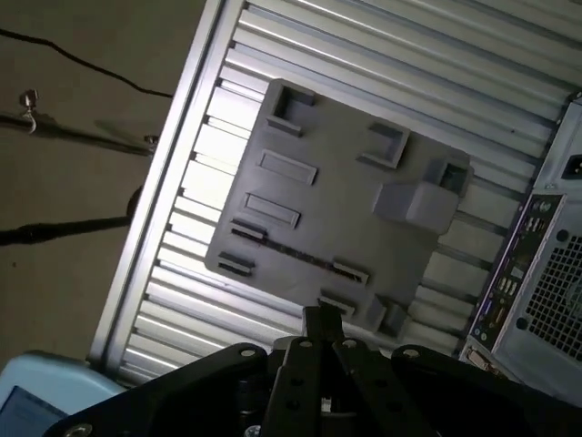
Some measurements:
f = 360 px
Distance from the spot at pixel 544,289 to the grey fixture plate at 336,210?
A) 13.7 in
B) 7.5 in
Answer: B) 7.5 in
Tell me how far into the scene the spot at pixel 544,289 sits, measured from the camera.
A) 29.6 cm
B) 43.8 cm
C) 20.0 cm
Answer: A) 29.6 cm
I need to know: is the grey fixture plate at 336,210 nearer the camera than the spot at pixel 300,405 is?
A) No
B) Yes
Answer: A) No
